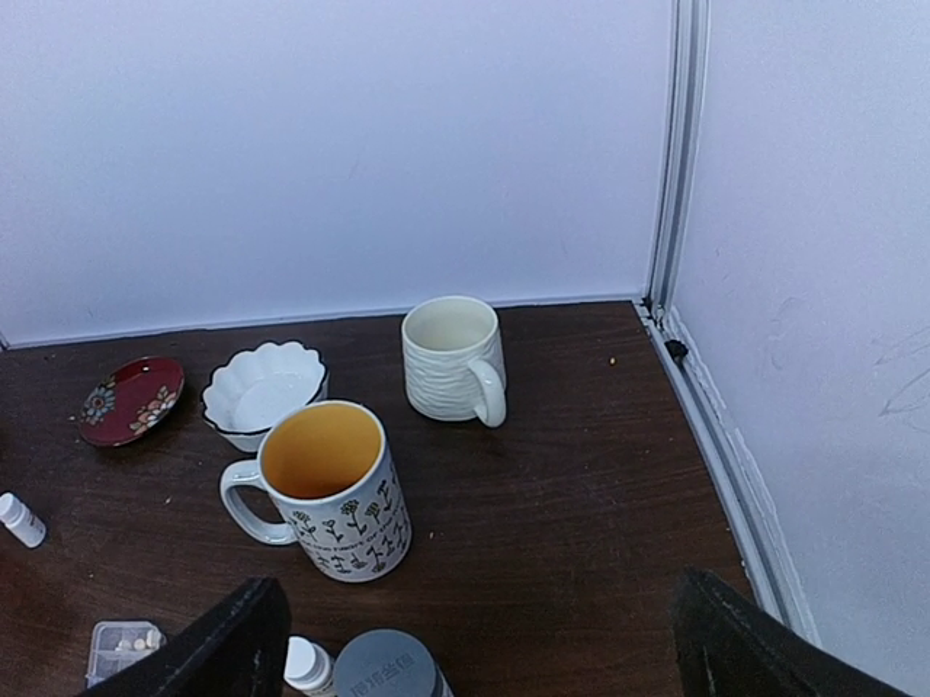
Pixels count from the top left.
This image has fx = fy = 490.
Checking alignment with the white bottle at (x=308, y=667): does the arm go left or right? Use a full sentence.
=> Relative to the end effector, the white bottle at (x=308, y=667) falls on the left.
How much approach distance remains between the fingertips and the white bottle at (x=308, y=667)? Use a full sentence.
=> The gripper's remaining advance to be level with the white bottle at (x=308, y=667) is 0.081m.
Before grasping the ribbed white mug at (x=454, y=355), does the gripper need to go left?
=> yes
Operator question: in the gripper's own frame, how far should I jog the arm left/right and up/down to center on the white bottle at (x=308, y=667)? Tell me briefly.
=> The gripper should go 0.100m to the left and 0.187m down.
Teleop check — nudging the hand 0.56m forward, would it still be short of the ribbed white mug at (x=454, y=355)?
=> no
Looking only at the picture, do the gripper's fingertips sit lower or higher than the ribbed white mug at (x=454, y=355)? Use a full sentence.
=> In the picture, the gripper's fingertips appear lower than the ribbed white mug at (x=454, y=355).
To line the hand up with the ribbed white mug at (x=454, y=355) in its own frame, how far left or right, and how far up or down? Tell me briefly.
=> Go 0.018m to the left and 0.092m down.
